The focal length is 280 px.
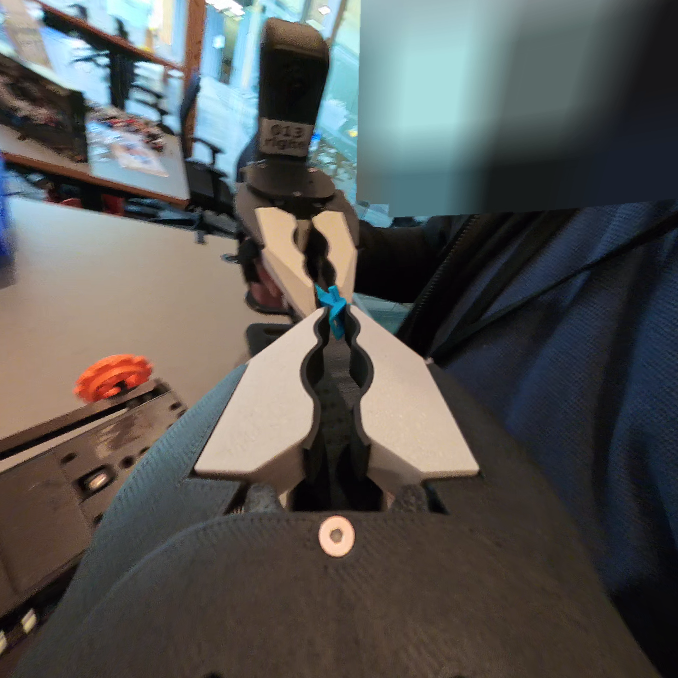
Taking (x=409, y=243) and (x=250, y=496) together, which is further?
(x=409, y=243)

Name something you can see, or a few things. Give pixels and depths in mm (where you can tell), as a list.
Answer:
- black motor block [73, 473]: 141 mm
- orange gear [113, 378]: 193 mm
- blue plastic strip [334, 306]
- table [110, 293]: 354 mm

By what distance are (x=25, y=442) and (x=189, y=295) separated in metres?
0.294

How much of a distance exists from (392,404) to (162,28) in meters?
6.285

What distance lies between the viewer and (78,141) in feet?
3.750

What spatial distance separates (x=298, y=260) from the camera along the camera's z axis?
0.184m

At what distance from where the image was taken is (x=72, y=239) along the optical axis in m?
0.393

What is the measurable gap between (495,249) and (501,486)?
242 millimetres

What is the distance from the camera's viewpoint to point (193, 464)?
6.5 centimetres

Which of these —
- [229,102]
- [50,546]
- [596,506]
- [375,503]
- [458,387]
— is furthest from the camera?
[229,102]

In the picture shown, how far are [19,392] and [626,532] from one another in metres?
0.434

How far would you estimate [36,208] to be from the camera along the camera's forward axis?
15.98 inches

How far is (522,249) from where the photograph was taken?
0.744 ft

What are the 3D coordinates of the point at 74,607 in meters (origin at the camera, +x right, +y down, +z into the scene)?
(-0.041, 0.042, 0.045)

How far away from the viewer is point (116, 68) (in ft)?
5.984

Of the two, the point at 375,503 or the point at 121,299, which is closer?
the point at 375,503

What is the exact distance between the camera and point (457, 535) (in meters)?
0.049

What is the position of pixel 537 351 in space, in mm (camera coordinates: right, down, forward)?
(140, 9, 200)
